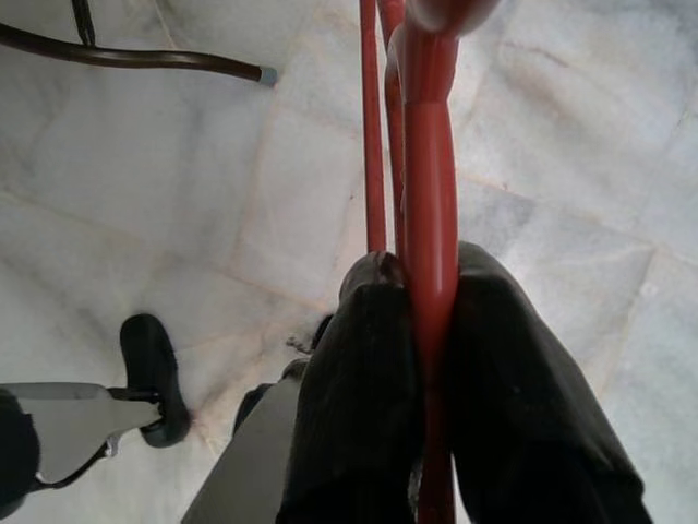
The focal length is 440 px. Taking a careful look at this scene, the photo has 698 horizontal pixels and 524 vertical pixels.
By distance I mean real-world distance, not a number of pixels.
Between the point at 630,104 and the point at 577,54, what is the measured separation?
4.18 inches

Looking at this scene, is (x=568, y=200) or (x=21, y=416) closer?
(x=21, y=416)

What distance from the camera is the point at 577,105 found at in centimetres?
64.6

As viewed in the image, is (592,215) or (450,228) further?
(592,215)

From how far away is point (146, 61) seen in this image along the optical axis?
21.96 inches

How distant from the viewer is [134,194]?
672 millimetres

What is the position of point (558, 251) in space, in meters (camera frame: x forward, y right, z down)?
(0.645, 0.309, -0.008)

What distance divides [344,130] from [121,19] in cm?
38.6

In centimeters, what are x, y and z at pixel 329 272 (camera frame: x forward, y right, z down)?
(65.0, -2.5, 2.2)

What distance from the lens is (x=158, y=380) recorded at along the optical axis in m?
0.632

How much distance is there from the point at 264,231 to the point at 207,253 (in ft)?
0.299

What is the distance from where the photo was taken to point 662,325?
2.092ft

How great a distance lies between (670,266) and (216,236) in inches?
26.03

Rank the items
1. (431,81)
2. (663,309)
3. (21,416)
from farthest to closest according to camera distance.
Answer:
(663,309) → (21,416) → (431,81)

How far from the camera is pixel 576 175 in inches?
25.39

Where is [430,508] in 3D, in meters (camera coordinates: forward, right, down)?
(0.070, 0.013, 0.040)

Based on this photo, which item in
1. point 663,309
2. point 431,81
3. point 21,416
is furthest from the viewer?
point 663,309

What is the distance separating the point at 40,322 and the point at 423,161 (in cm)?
78.2

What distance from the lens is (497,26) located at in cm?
65.5

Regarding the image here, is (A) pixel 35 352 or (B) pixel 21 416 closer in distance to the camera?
(B) pixel 21 416

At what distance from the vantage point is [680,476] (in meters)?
0.636

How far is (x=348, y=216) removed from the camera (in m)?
0.651
